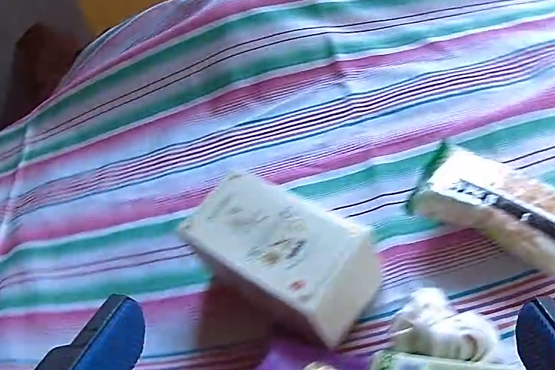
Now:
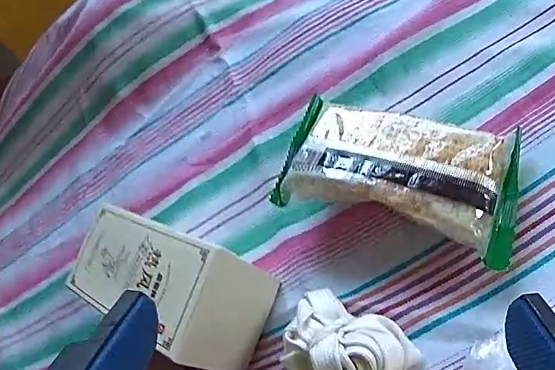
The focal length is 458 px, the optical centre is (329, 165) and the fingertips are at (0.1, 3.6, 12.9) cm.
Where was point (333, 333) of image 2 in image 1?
[446, 319]
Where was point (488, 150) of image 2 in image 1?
out of view
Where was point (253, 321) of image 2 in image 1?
[359, 305]
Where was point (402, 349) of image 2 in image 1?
[498, 341]
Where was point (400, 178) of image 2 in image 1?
[516, 213]
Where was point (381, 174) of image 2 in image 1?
[502, 206]
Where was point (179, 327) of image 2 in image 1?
[321, 285]
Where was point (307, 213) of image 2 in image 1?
[417, 228]
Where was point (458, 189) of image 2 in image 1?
out of view
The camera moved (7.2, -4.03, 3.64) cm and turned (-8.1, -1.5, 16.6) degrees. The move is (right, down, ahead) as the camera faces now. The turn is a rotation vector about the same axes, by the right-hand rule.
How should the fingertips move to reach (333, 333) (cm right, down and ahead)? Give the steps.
In image 1: (446, 319)
Lens distortion: too large to triangulate
Depth by eye ≈ 16.5 cm
Right of the camera ≈ 0.2 cm
Down from the camera ≈ 6.4 cm
From the fingertips = (right, down, depth) - fingertips = (0.2, 6.4, 16.5) - (0.1, 3.6, 12.9) = (0.1, 2.8, 3.6) cm
Between the fingers? no
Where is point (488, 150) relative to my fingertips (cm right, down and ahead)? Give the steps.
In image 1: out of view, so can't triangulate
Depth by eye ≈ 17.8 cm
Right of the camera ≈ 6.5 cm
Down from the camera ≈ -0.6 cm
From the fingertips = (right, down, depth) - fingertips = (6.5, -0.6, 17.8) - (0.1, 3.6, 12.9) = (6.4, -4.2, 4.9) cm
Between the fingers? no
